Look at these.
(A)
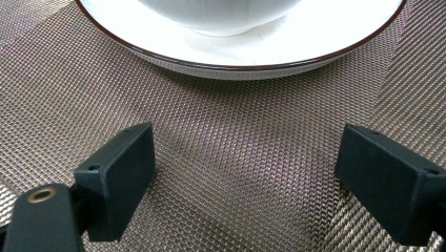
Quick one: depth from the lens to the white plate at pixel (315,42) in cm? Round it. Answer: Approximately 13cm.
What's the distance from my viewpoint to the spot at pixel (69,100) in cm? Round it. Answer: Approximately 12cm.
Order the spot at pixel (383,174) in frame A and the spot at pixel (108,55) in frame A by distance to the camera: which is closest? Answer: The spot at pixel (383,174) in frame A.
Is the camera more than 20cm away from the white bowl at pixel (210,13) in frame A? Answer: No.
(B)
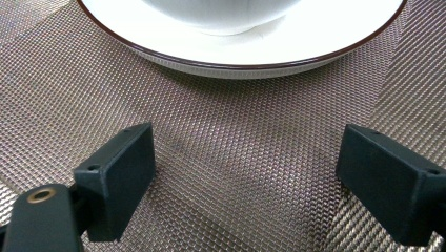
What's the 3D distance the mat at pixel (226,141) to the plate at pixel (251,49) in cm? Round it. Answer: Approximately 6cm.
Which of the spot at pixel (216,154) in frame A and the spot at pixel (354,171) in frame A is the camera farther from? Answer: The spot at pixel (216,154) in frame A.
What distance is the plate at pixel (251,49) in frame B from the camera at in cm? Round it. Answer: Approximately 13cm.
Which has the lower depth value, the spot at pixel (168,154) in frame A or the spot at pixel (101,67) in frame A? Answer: The spot at pixel (168,154) in frame A.
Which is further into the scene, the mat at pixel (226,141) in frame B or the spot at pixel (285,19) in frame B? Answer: The spot at pixel (285,19) in frame B.
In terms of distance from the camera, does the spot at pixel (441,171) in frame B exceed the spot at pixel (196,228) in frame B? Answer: No.
